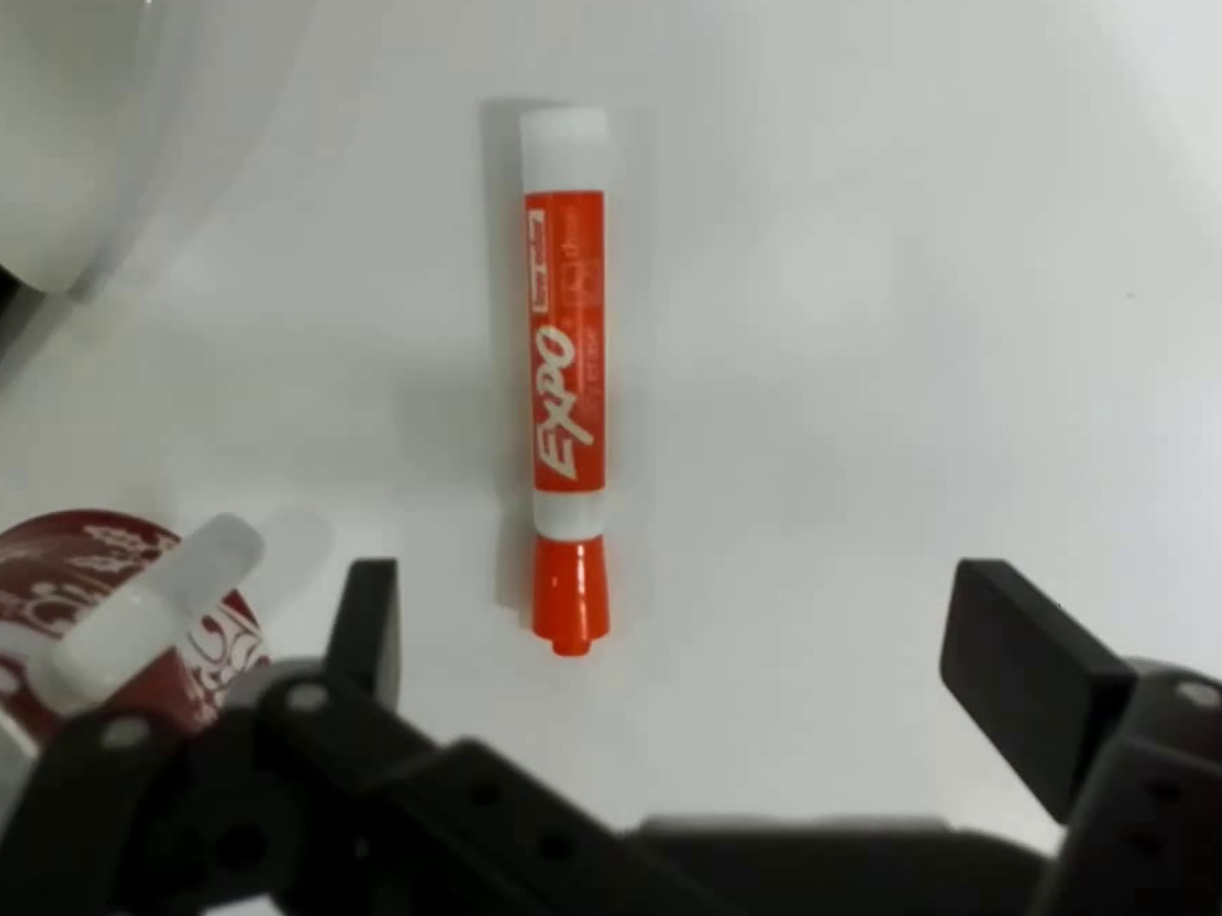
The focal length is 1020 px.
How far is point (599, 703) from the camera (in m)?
0.245
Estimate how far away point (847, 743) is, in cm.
24.1
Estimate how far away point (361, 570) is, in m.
0.150
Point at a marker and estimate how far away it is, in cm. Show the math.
Position in the image: (565, 134)
Endpoints: (566, 108), (566, 655)
Apparent size = 655 - 108 = 547 px
Actual size ≈ 12.0 cm
Depth = focal length · actual size / apparent size = 1020 · 12.0 / 547 = 22.4 cm
